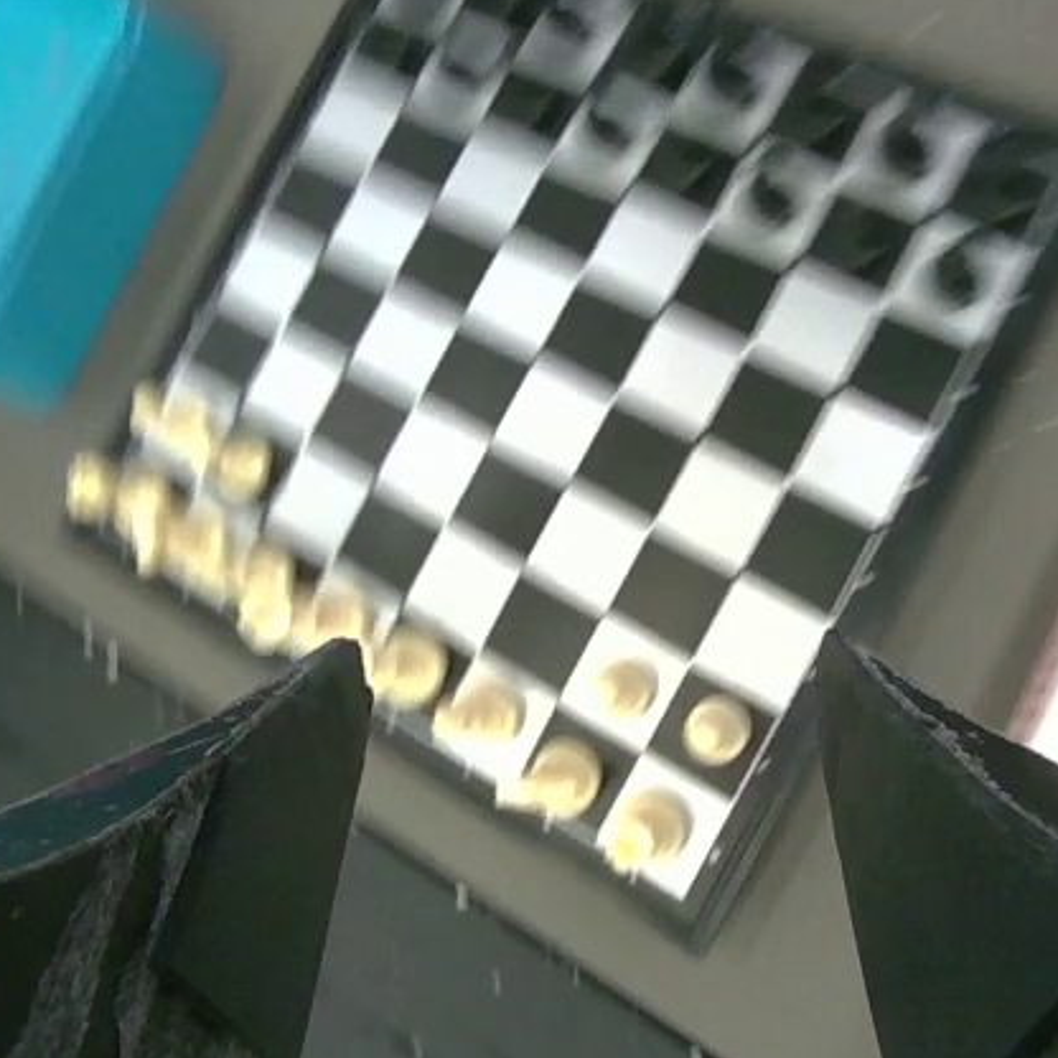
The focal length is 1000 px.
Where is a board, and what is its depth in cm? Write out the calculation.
Location: (626, 296)
Edges: (390, 736), (769, 25)
Span in the image = √((769 − 390)² + (736 − 25)²) = 806 px
Real span ≈ 30.3 cm
Depth = focal length × real span / span in the image = 1000 × 30.3 / 806 = 37.6 cm
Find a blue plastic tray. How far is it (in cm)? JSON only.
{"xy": [3, 108], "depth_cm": 48.5}
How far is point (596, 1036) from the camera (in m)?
0.358
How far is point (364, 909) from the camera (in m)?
0.385
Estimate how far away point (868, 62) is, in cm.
36.3
